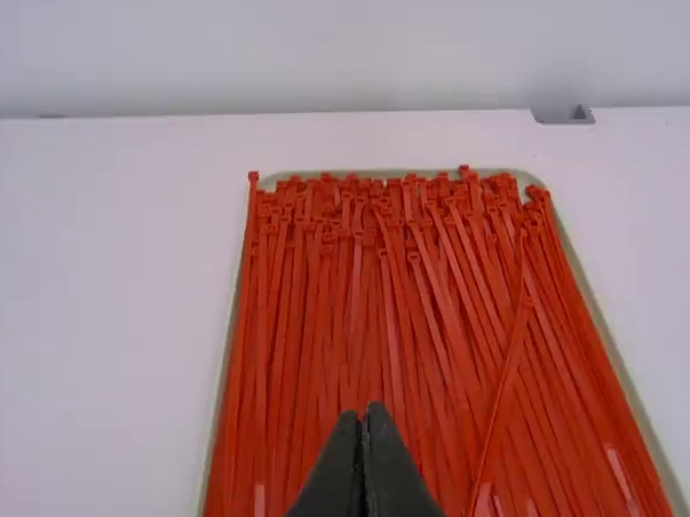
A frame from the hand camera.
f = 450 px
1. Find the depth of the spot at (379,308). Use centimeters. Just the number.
31.3
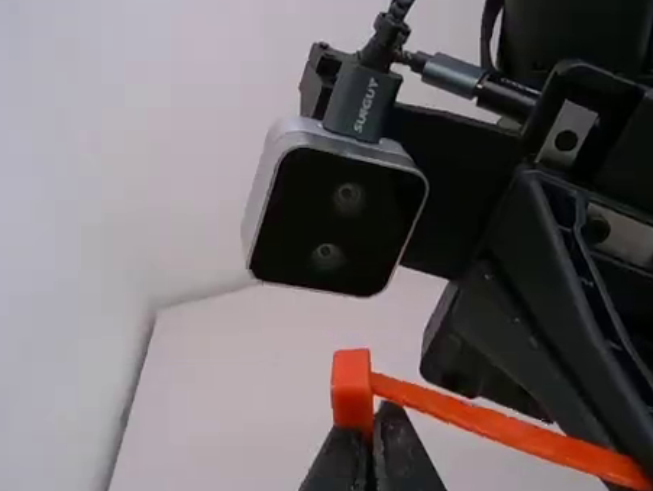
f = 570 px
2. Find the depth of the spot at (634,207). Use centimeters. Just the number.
14.0
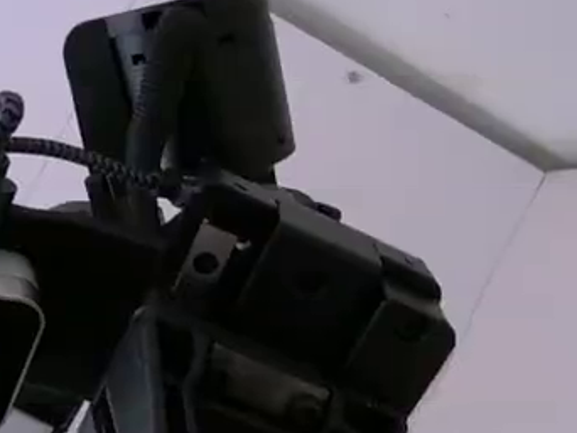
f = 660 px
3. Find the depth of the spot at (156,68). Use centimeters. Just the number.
20.3
